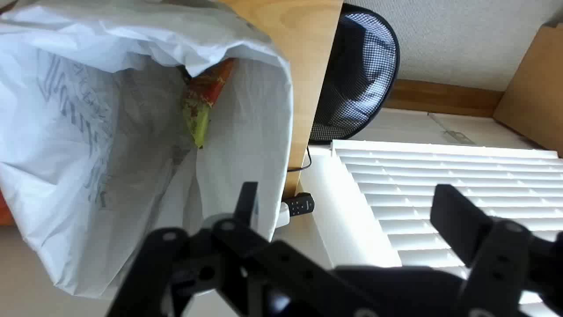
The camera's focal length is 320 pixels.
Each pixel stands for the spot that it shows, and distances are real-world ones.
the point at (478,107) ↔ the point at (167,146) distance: 184.9 cm.
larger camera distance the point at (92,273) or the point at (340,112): The point at (340,112).
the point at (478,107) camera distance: 180.6 cm.
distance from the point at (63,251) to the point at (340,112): 95.1 cm.
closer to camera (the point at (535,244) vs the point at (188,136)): The point at (535,244).
